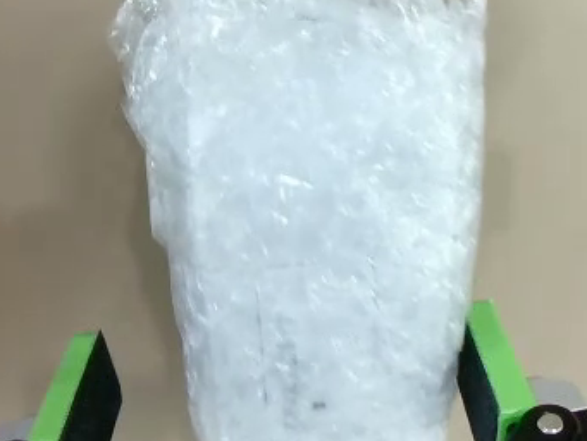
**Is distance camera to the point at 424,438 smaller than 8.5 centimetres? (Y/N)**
N

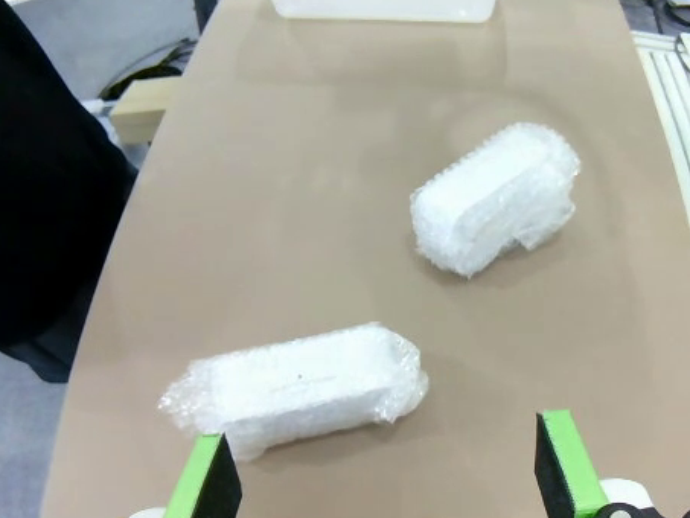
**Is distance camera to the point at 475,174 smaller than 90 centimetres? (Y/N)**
Y

